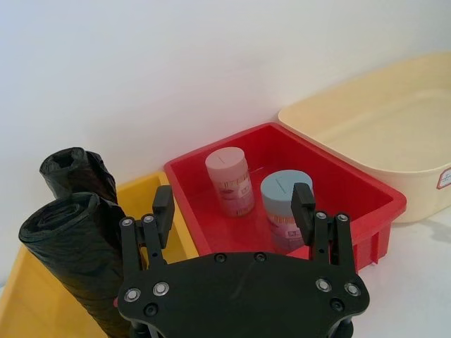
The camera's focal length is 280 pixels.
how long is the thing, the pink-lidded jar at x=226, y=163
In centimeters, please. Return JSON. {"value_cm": 9.6}
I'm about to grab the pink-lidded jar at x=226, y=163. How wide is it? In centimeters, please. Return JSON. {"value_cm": 4.6}
